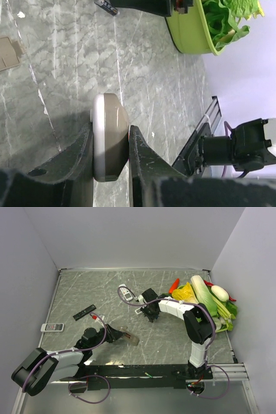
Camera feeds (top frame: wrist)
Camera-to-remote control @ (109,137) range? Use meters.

The remote control @ (109,137) sits 0.121 metres from the camera.

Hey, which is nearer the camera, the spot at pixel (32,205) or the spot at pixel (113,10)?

From the camera's viewpoint, the closer of the spot at pixel (32,205) and the spot at pixel (113,10) is the spot at pixel (32,205).

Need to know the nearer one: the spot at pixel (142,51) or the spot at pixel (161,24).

Comparing the spot at pixel (142,51) and the spot at pixel (161,24), the smaller distance from the camera belongs to the spot at pixel (142,51).

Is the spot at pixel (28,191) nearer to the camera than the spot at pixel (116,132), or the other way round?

Comparing the spot at pixel (116,132) and the spot at pixel (28,191), the smaller distance from the camera belongs to the spot at pixel (28,191).

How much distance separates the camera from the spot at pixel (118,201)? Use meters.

In this image, the depth of the spot at pixel (118,201) is roughly 0.269 metres.

